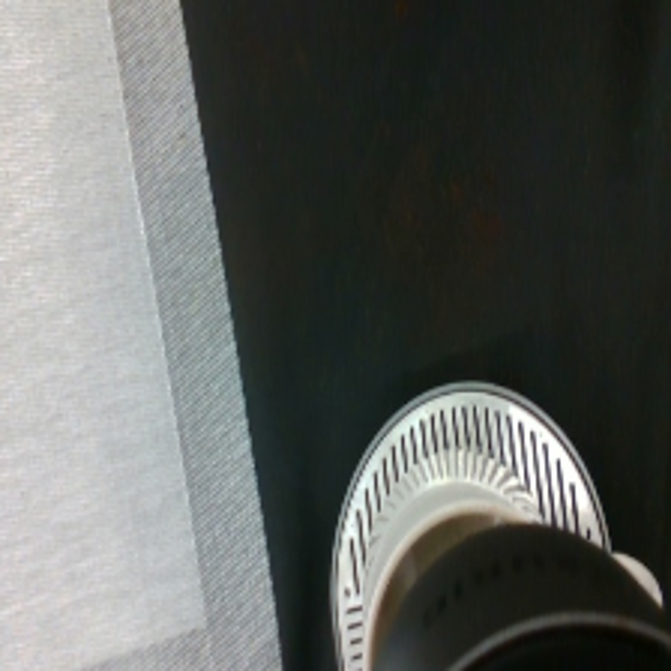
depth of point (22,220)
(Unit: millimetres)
Depth: 437 millimetres.
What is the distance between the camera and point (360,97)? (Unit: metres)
Roughly 0.421 metres.
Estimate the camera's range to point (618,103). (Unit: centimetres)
The camera is 41.1 centimetres from point (618,103).
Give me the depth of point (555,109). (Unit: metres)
It's about 0.414 metres away.
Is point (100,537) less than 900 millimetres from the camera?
Yes.
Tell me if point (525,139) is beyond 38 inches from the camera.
No.
